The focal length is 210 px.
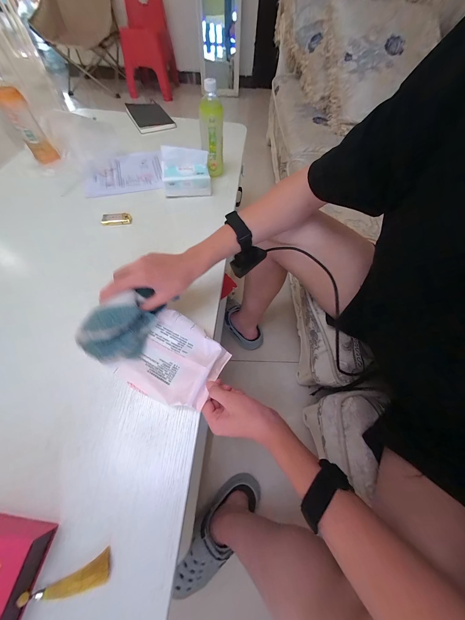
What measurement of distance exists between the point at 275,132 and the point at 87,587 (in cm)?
158.7

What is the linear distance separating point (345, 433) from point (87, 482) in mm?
430

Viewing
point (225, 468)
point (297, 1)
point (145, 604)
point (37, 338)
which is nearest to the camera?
point (145, 604)

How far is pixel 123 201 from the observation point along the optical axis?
0.614 metres

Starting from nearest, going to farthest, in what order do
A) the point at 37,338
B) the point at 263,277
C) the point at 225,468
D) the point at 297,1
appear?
the point at 263,277 < the point at 37,338 < the point at 225,468 < the point at 297,1

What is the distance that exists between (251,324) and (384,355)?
0.406 meters

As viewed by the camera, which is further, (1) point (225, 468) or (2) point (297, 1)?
(2) point (297, 1)

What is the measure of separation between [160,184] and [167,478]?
0.719 metres

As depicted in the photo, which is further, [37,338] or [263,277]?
[37,338]

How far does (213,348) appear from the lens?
1.150 ft

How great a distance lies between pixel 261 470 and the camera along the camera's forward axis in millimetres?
679

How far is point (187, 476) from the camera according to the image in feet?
1.029

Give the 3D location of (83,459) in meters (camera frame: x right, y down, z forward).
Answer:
(-0.226, 0.228, 0.322)

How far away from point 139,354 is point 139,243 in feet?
1.426

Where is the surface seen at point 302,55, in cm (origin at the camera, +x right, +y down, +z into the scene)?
(37.3, -136.0, 113.1)

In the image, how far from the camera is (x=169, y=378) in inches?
13.46

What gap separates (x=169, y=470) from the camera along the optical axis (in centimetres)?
31.9

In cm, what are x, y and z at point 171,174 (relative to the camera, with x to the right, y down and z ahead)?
(-17.2, -38.0, 59.4)

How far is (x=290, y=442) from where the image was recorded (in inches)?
10.68

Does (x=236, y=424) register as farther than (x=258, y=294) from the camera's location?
No

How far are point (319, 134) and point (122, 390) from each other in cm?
113.4

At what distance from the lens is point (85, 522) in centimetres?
28.7

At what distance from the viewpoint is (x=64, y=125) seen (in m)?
0.612
